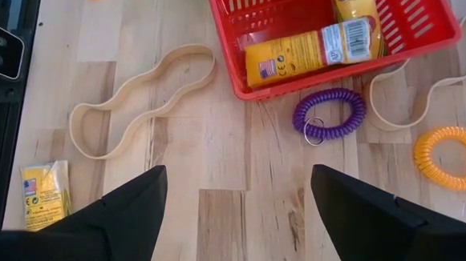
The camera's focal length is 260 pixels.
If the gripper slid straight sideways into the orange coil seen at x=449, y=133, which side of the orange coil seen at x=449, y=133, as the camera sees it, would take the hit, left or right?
left
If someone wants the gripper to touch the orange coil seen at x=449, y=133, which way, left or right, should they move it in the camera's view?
right
